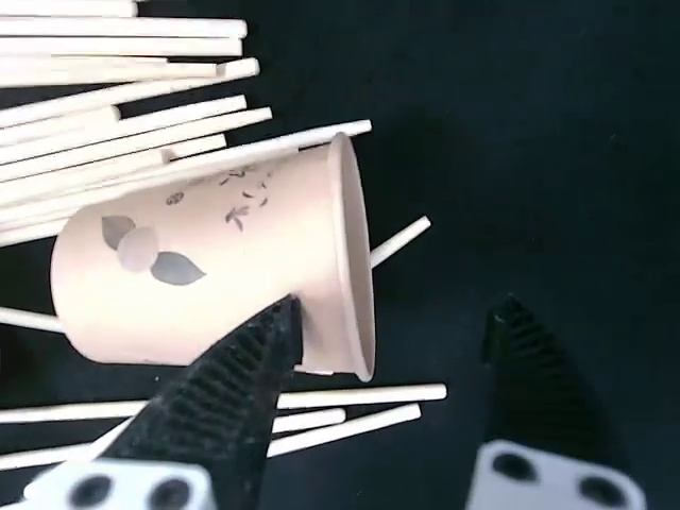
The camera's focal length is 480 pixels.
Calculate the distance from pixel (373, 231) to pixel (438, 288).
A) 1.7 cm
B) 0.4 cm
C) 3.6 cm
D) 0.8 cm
C) 3.6 cm
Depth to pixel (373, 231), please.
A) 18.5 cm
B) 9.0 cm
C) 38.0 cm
A) 18.5 cm
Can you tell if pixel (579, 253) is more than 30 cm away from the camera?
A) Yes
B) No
B) No
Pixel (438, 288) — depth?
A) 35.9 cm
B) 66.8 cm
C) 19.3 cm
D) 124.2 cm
C) 19.3 cm
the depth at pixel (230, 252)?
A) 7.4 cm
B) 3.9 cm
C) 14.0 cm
C) 14.0 cm
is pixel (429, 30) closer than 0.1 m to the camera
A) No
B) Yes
A) No
